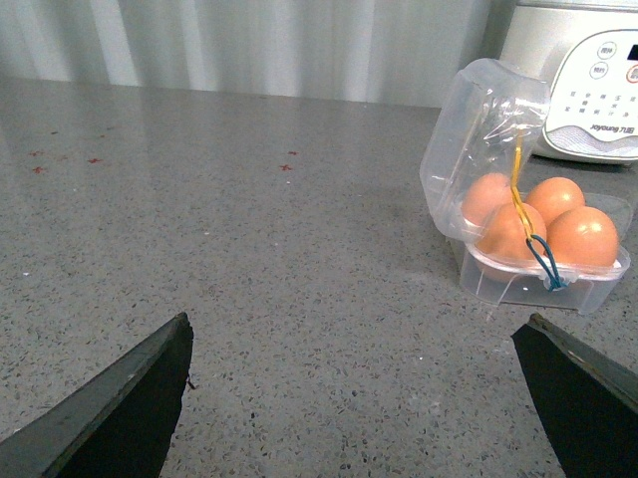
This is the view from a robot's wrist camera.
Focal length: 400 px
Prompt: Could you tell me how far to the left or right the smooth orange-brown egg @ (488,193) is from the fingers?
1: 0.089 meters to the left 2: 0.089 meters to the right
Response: 2

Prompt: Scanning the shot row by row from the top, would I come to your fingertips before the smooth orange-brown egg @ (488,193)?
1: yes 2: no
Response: 2

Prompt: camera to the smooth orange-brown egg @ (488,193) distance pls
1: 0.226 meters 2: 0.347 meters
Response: 1

